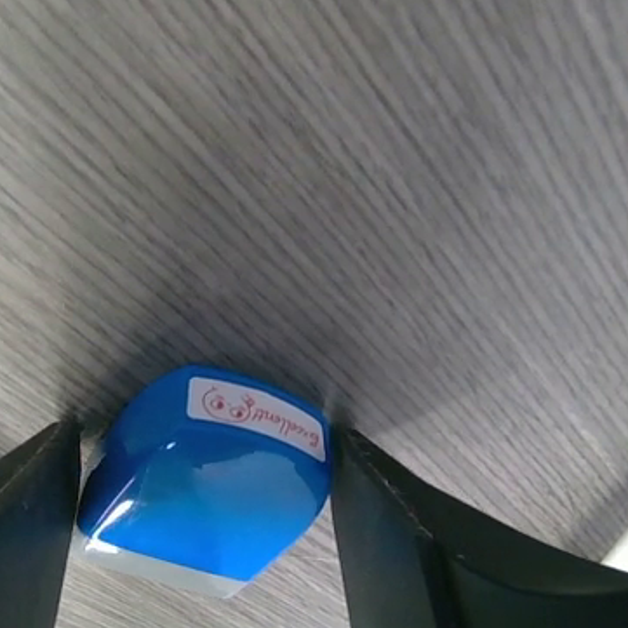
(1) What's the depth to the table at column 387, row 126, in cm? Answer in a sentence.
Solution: From the viewpoint of this photo, the table is 9.8 centimetres away.
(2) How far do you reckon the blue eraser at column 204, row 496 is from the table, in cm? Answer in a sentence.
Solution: From the blue eraser to the table it is 7.5 centimetres.
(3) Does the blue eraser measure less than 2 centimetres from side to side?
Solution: No.
